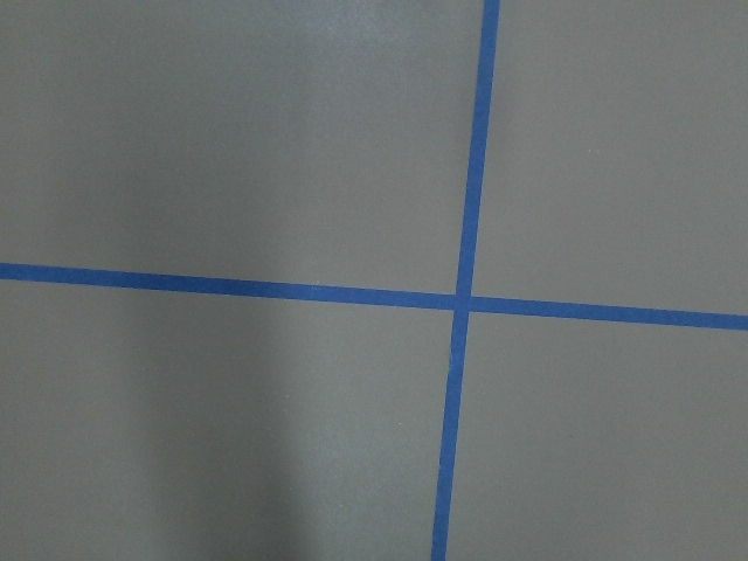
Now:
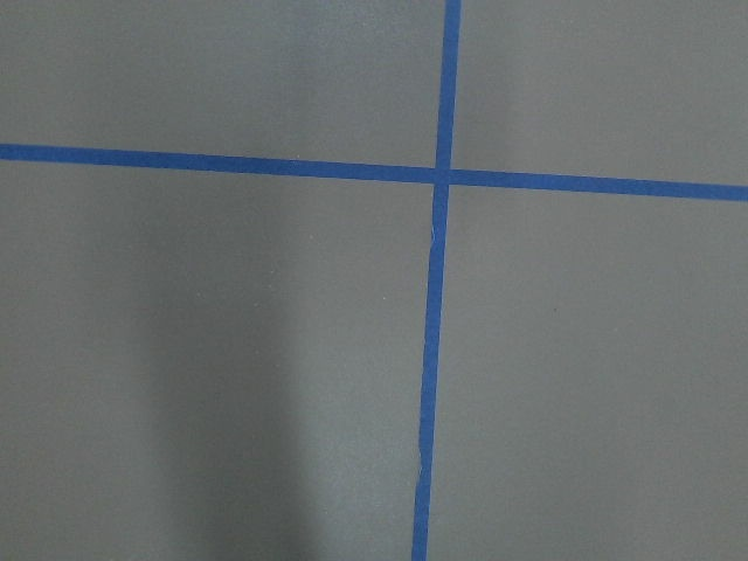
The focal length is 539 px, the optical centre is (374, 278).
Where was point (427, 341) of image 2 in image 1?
[440, 467]
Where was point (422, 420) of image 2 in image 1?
[433, 544]
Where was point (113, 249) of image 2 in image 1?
[120, 372]
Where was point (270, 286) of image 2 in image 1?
[282, 412]
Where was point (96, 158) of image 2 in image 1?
[104, 279]
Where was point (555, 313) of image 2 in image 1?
[569, 440]
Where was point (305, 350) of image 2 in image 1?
[316, 475]
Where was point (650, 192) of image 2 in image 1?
[668, 321]
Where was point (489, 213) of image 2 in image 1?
[507, 340]
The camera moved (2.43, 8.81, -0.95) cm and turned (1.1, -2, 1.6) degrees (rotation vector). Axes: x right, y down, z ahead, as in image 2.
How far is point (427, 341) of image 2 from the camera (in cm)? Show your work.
In image 1: (440, 467)
Lens distortion: small
With the camera's turn undone = (440, 467) rotated by (-1.1, 2, -1.6) degrees = (465, 477)
Disparity in y = 477 − 341 = 136 px
Pixels from centre = 477 − 278 = 199 px
Depth = (focal length × move down − pixels from centre × move ahead) / disparity = (539 × 8.81 − 199 × (-0.95)) / 136 = (4748.59 − (-189.05)) / 136 = 4937.64 / 136 = 36.3 cm
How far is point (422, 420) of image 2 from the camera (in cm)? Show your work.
In image 1: (433, 544)
Lens distortion: small
With the camera's turn undone = (433, 544) rotated by (-1.1, 2, -1.6) degrees = (460, 556)
Disparity in y = 556 − 420 = 136 px
Pixels from centre = 556 − 278 = 278 px
Depth = (focal length × move down − pixels from centre × move ahead) / disparity = (539 × 8.81 − 278 × (-0.95)) / 136 = (4748.59 − (-264.1)) / 136 = 5012.69 / 136 = 36.9 cm
